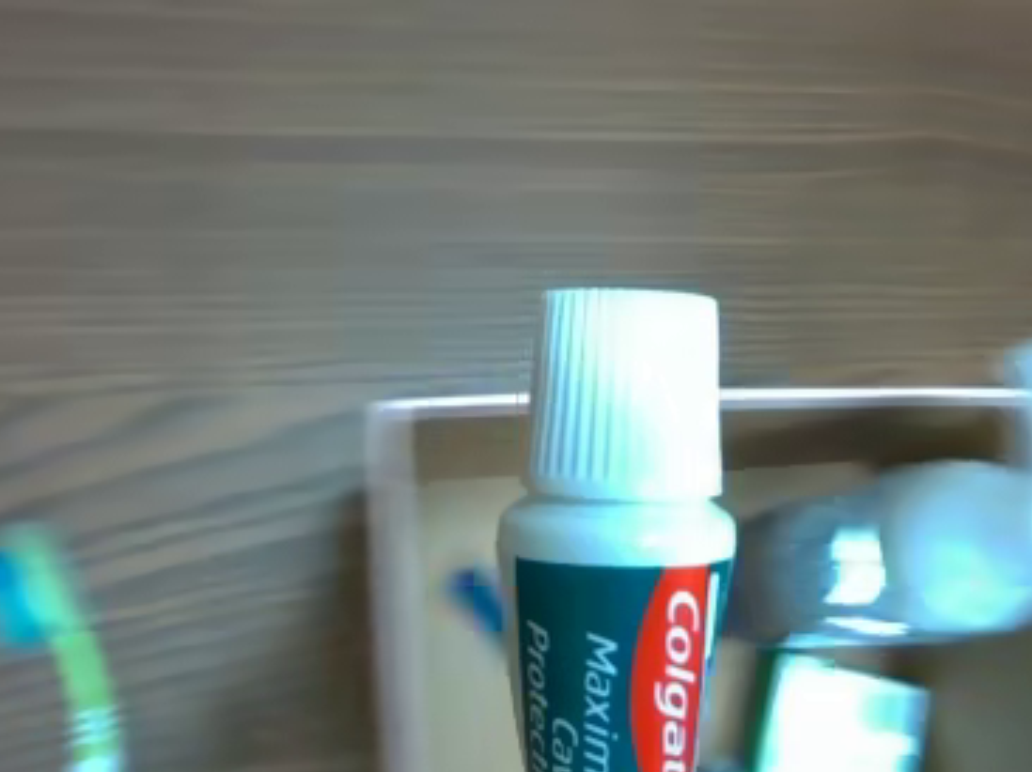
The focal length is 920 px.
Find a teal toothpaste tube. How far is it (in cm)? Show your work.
Location: (618, 531)
Opposite edges: (508, 650), (711, 650)
Apparent size = 711 - 508 = 203 px
True size ~ 1.7 cm
Depth = focal length * true size / apparent size = 920 * 1.7 / 203 = 7.7 cm
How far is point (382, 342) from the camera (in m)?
0.312
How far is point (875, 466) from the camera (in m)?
0.345
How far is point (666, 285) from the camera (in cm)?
34.3
